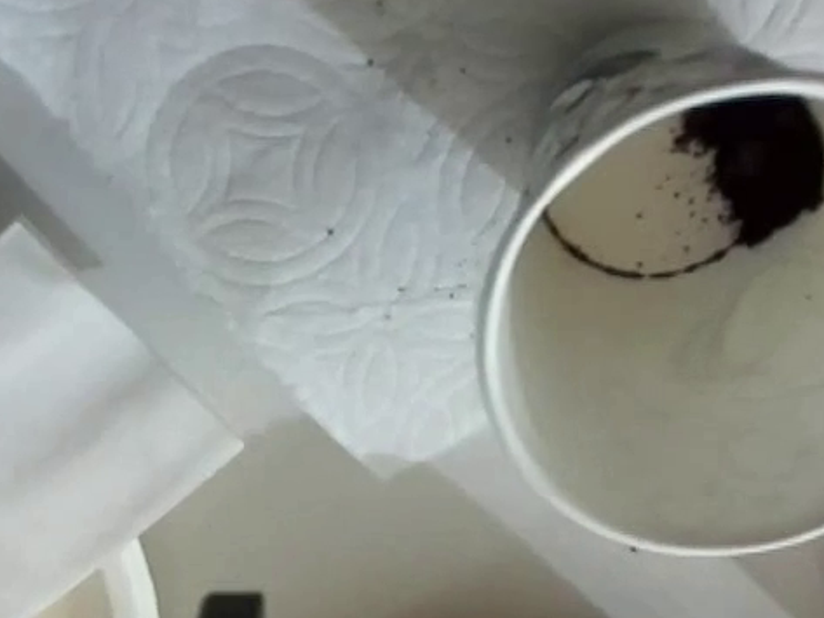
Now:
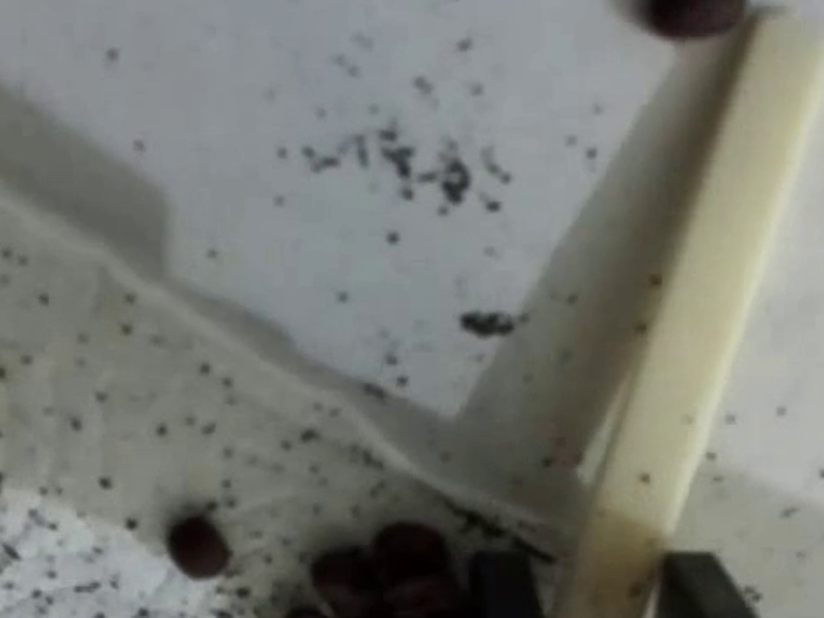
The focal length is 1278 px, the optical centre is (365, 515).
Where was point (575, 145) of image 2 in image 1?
out of view
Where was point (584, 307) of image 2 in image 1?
out of view
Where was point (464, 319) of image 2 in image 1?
out of view
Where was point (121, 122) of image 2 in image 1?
out of view
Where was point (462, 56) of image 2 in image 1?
out of view
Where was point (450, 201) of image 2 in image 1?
out of view
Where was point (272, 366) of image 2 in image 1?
out of view
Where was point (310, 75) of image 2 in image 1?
out of view
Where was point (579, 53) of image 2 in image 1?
out of view
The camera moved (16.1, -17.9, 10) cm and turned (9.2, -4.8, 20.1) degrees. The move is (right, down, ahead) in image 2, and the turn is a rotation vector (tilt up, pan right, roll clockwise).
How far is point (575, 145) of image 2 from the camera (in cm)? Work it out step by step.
Match in image 1: out of view, so can't triangulate
Estimated depth ≈ 15.4 cm
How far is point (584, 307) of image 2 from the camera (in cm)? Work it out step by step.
Match in image 1: out of view, so can't triangulate
Estimated depth ≈ 16.2 cm
